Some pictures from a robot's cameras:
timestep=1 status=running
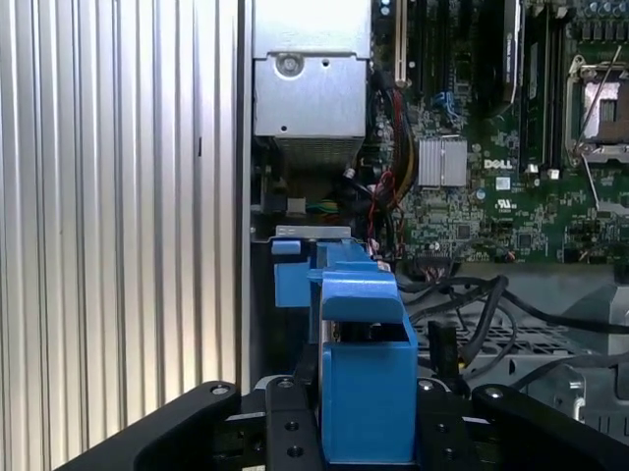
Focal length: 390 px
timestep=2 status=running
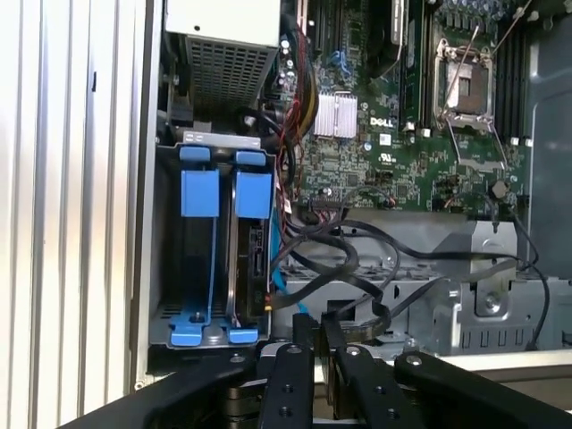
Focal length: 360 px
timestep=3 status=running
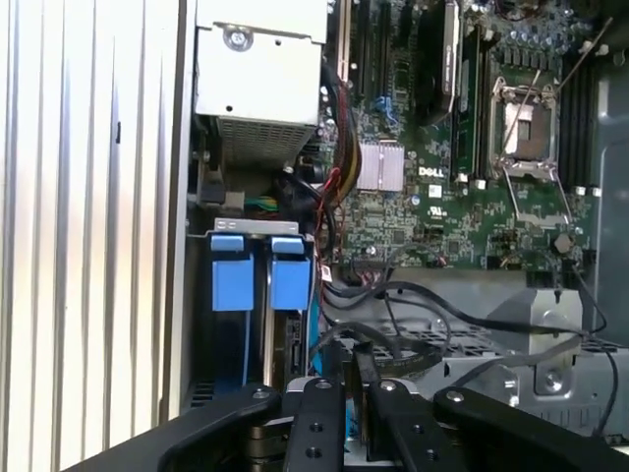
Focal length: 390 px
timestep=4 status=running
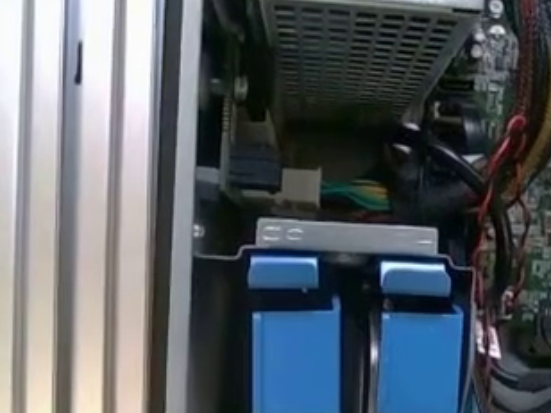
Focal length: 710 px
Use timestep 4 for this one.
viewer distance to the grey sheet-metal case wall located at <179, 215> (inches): 6.3
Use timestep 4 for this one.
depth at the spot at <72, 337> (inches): 12.7
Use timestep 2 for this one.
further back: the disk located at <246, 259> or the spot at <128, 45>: spot at <128, 45>
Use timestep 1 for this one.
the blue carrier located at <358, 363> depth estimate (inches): 3.9
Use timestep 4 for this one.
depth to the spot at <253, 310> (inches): 6.7
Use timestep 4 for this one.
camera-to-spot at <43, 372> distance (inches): 12.6
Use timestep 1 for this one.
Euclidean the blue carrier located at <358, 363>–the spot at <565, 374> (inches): 8.2
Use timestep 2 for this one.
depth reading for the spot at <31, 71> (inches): 12.2
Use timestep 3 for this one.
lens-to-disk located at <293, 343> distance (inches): 8.4
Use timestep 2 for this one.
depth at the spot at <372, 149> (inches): 14.5
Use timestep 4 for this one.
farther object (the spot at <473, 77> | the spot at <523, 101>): spot at <473, 77>
